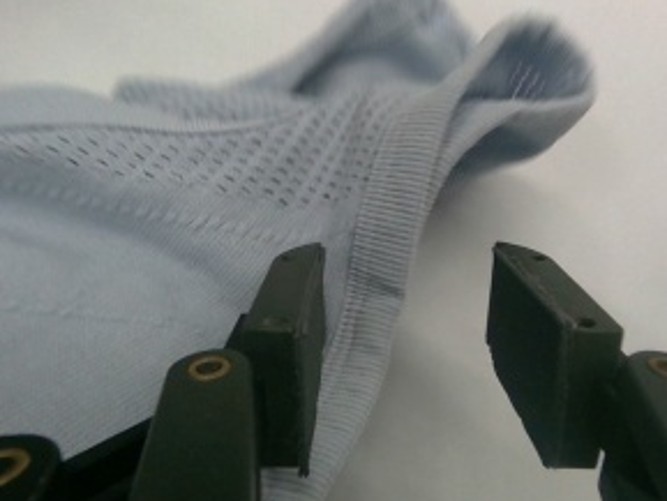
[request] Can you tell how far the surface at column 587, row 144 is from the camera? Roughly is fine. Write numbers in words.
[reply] sixteen centimetres
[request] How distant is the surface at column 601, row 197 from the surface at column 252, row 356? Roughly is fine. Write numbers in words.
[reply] thirteen centimetres
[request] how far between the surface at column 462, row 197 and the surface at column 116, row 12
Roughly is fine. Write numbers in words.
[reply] fourteen centimetres
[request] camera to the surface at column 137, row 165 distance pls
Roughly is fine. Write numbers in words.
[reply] fourteen centimetres
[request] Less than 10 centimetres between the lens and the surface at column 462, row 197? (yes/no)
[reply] no
